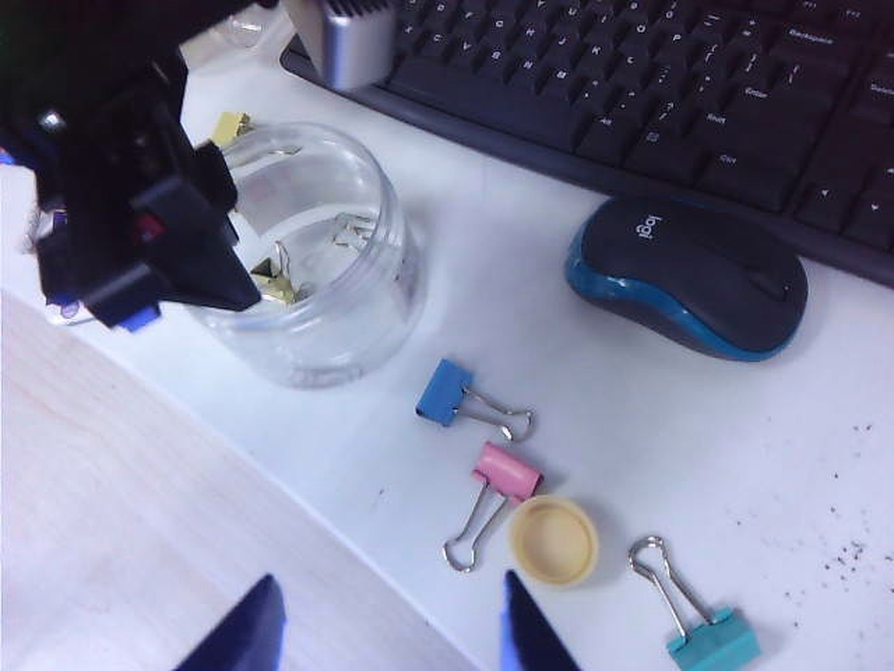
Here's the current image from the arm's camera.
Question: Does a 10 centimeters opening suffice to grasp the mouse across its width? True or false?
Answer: True

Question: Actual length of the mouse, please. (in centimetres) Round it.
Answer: 9 centimeters

